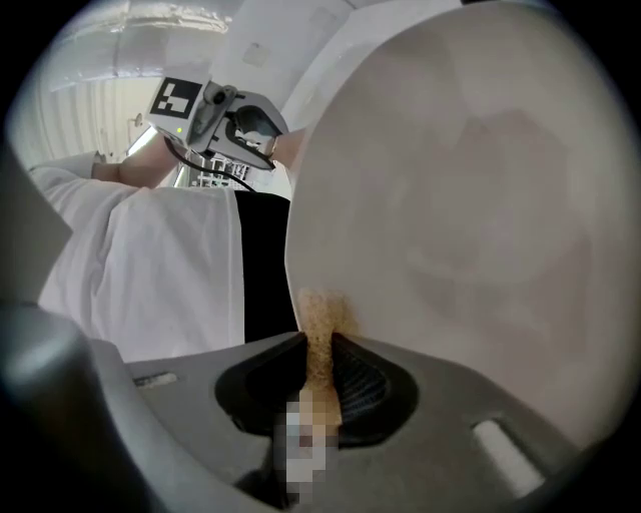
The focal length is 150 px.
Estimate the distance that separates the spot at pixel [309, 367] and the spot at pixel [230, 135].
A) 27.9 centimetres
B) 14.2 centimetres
A) 27.9 centimetres

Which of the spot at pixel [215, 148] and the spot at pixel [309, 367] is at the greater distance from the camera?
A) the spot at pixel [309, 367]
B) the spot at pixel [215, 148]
B) the spot at pixel [215, 148]

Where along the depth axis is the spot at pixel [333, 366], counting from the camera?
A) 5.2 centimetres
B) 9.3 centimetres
B) 9.3 centimetres

